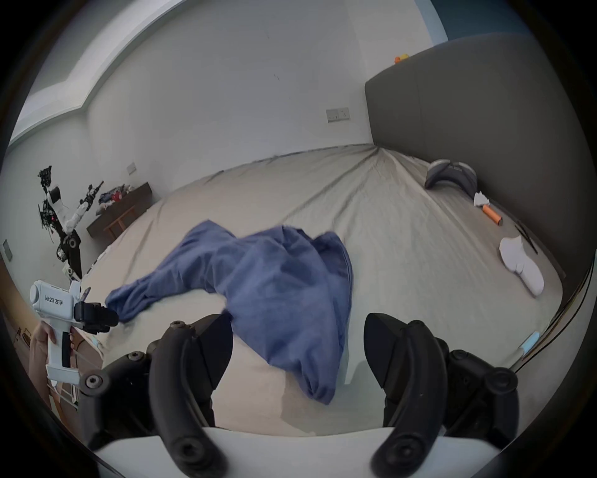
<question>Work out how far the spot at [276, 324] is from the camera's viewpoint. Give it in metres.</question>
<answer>0.184 m</answer>
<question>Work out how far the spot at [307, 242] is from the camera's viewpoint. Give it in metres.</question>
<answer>0.287 m</answer>
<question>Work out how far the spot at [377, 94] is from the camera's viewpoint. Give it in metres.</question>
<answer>0.792 m</answer>
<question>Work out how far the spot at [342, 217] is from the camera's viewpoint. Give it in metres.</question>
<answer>0.388 m</answer>
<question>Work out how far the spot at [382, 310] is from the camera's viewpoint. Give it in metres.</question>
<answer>0.196 m</answer>
